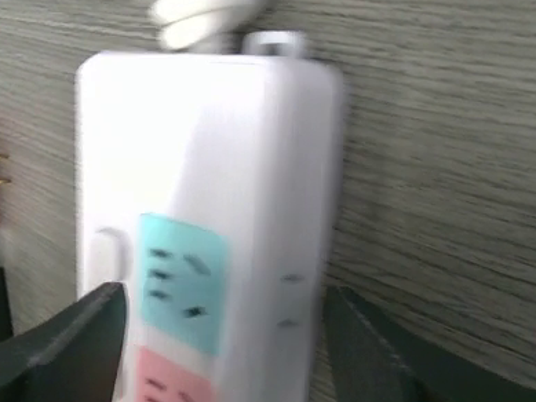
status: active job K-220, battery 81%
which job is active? K-220
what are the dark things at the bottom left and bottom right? gripper fingers
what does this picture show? A close-up of a gripper around a white block-shaped object with coloured patches, over a wood-grain surface.
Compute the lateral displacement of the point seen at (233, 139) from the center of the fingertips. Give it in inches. Right 0.1 inches
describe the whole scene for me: A white, rounded rectangular object with a teal patch and a pink patch on its face sits on a grey wood-grain surface. Dark gripper fingers come in from the bottom on both sides of it. Another white item, partly cut off, is at the top edge.
